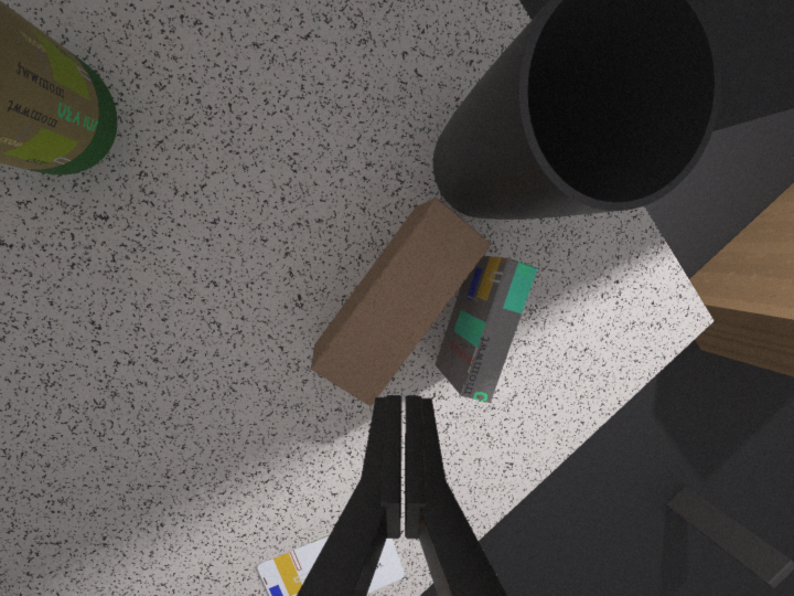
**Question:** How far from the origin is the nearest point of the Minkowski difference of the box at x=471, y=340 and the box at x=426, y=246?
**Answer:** 0.9 centimetres.

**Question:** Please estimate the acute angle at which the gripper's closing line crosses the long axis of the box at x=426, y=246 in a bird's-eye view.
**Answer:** 53 deg.

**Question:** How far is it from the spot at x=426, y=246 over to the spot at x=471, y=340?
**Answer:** 5.6 centimetres.

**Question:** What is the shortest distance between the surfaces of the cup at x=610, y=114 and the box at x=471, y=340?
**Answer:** 1.9 centimetres.

